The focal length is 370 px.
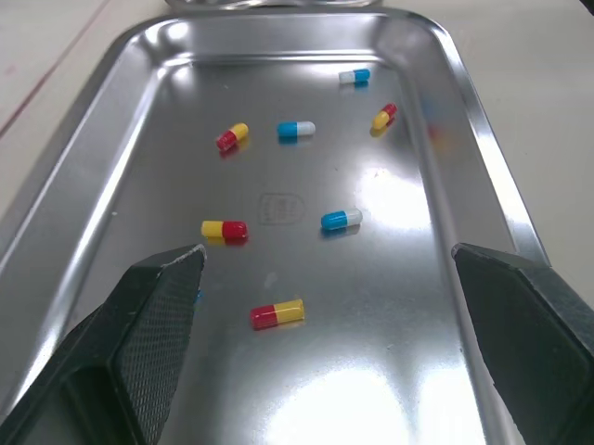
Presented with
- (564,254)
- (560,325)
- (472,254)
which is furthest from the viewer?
(564,254)

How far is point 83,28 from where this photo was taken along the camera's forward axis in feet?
0.95

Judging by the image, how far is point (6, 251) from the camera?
14.0 cm

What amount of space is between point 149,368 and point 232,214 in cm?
11.2

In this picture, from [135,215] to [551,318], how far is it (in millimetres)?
168

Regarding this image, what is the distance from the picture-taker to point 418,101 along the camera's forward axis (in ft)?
0.69

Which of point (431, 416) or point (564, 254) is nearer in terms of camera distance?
point (431, 416)

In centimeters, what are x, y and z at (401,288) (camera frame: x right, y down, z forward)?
(4.1, 2.6, 14.6)

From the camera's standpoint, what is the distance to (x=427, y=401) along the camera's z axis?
122 mm

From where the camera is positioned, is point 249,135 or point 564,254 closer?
point 564,254

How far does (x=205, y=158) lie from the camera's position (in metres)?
0.20

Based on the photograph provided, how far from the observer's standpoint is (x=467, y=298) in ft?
0.30

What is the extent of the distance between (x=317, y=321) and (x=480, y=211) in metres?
0.08

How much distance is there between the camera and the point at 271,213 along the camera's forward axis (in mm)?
173

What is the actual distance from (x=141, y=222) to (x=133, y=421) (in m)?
0.13

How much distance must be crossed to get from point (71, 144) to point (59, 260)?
6.0cm

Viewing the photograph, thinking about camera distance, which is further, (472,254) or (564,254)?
(564,254)

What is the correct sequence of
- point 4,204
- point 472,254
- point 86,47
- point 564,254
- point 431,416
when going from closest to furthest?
1. point 472,254
2. point 431,416
3. point 564,254
4. point 4,204
5. point 86,47

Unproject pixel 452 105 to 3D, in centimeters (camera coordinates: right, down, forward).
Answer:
(7.9, -6.2, 18.9)

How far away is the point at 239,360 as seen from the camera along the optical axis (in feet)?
0.44

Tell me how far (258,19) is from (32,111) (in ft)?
0.52

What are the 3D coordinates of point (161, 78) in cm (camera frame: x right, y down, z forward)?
(-9.2, -9.7, 24.0)

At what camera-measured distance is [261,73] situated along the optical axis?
24.5cm
